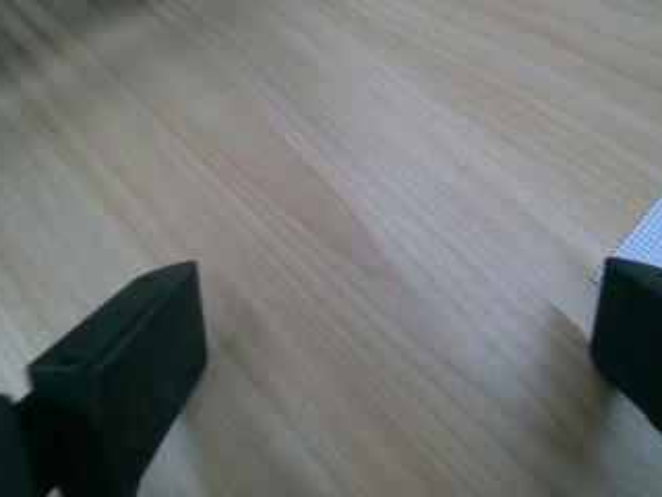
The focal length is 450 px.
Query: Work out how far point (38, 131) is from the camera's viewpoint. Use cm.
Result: That's 13.2 cm.
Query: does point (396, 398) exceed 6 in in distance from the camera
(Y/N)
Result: N.
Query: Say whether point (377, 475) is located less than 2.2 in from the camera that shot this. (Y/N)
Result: N.
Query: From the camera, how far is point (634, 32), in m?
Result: 0.139 m or so.
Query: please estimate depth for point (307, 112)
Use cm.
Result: Estimated at 12.9 cm.
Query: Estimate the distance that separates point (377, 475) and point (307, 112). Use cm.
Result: roughly 9.5 cm
